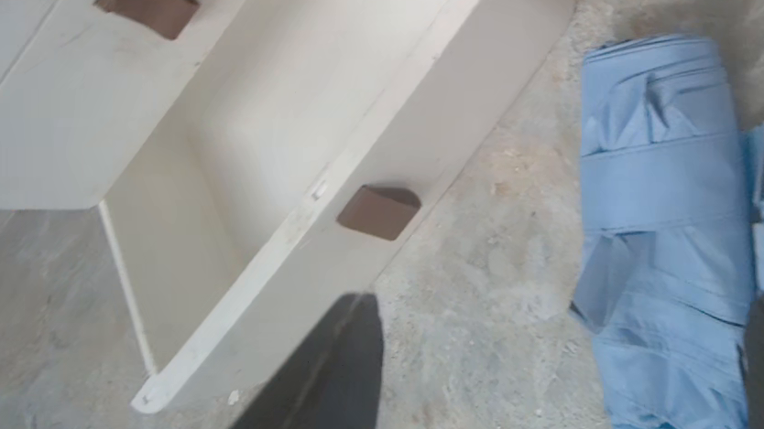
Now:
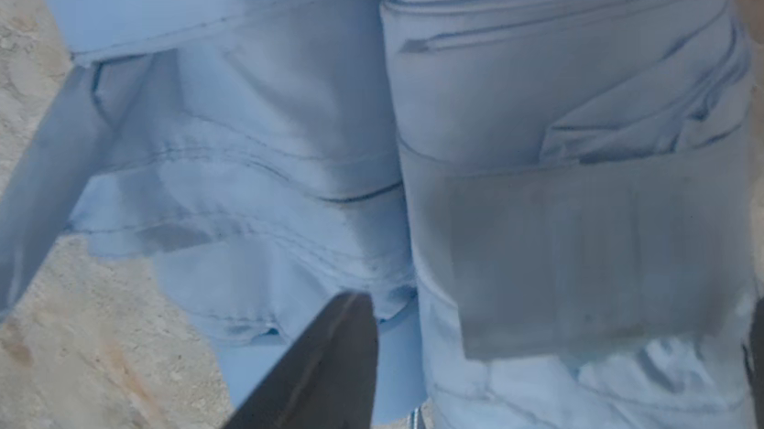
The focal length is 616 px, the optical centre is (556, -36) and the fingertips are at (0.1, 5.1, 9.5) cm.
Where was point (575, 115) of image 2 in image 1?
out of view
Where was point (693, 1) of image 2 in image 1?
out of view
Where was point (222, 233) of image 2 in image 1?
[653, 344]
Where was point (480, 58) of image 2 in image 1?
out of view
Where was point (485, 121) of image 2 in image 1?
out of view
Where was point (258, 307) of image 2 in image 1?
[660, 404]
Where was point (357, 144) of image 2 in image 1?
[741, 294]
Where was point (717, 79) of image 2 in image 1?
out of view
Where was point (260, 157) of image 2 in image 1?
[686, 297]
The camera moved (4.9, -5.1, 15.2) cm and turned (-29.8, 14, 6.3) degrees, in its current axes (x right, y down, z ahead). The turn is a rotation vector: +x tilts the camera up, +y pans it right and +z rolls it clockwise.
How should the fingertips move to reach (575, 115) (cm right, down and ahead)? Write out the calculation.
In image 1: out of view, so can't triangulate
Depth by eye ≈ 9.5 cm
Right of the camera = (x - centre x) * depth / focal length = (575 - 556) * 9.5 / 616 = 0.3 cm
Down from the camera = (y - centre y) * depth / focal length = (115 - (-36)) * 9.5 / 616 = 2.3 cm
Offset = (right, down, depth) - fingertips = (0.3, 2.3, 9.5) - (0.1, 5.1, 9.5) = (0.2, -2.8, 0.0) cm
Between the fingers? no
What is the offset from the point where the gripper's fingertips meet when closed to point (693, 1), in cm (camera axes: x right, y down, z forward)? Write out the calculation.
In image 1: out of view, so can't triangulate
Depth by eye ≈ 9.7 cm
Right of the camera = (x - centre x) * depth / focal length = (693 - 556) * 9.7 / 616 = 2.2 cm
Down from the camera = (y - centre y) * depth / focal length = (1 - (-36)) * 9.7 / 616 = 0.6 cm
Offset = (right, down, depth) - fingertips = (2.2, 0.6, 9.7) - (0.1, 5.1, 9.5) = (2.1, -4.5, 0.2) cm
Between the fingers? no
